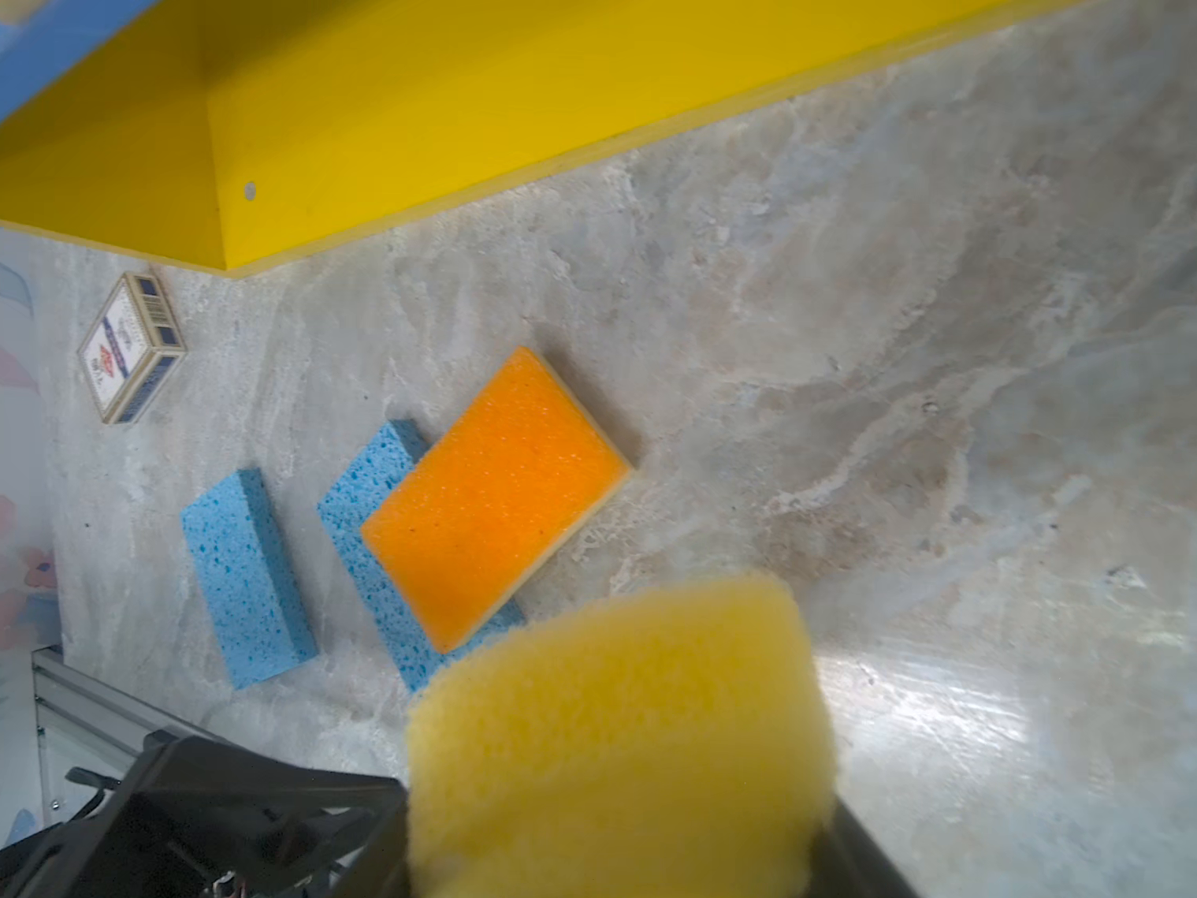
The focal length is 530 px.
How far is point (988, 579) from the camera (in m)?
0.180
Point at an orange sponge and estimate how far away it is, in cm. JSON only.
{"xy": [526, 467], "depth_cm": 22.6}
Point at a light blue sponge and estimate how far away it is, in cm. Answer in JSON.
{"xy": [231, 530], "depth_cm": 33.4}
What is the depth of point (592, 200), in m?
0.230
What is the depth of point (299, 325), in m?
0.313
